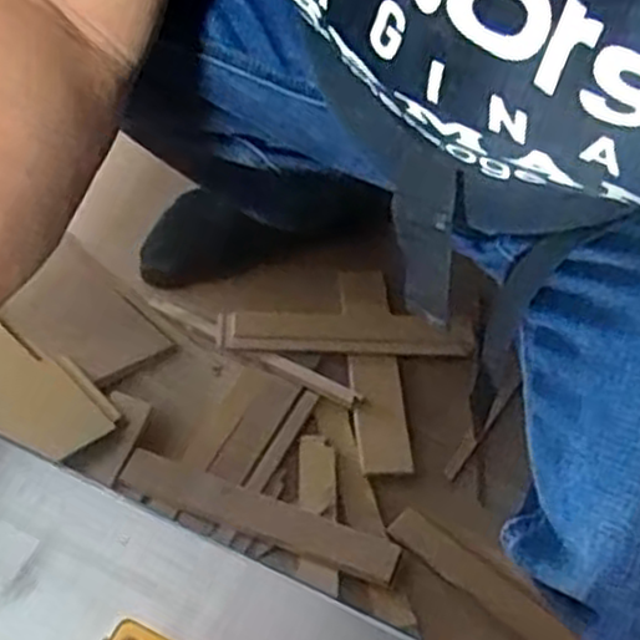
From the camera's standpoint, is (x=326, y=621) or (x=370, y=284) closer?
(x=326, y=621)

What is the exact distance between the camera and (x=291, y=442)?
0.67m

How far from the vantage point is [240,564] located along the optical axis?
334 mm

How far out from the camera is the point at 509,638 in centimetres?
59.5

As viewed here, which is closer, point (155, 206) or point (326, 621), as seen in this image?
point (326, 621)

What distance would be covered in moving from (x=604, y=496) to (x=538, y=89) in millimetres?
131

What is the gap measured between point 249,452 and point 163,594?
1.087 feet

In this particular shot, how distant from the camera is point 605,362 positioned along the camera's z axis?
0.34 meters

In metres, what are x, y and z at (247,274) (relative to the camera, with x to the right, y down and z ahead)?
(-0.065, -0.040, 0.780)

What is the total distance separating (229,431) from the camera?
67.0cm

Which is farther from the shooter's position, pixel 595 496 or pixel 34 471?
pixel 34 471

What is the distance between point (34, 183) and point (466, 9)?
19.4cm

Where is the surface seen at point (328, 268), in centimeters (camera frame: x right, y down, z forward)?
(0.7, -4.5, 78.8)

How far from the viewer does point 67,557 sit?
13.10 inches

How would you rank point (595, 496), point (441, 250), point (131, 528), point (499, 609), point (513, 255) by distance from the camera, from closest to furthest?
point (595, 496)
point (131, 528)
point (441, 250)
point (513, 255)
point (499, 609)

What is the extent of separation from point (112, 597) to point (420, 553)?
1.129 feet

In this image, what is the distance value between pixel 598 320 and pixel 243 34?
0.27 meters

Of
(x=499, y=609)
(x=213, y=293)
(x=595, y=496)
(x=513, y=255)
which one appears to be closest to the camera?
(x=595, y=496)

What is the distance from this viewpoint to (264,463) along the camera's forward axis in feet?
2.15

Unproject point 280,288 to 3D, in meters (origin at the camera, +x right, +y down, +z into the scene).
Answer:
(-0.035, -0.027, 0.772)

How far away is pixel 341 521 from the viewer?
0.63m

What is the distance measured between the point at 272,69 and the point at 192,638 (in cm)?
34.1

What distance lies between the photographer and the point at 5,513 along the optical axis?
34.2cm
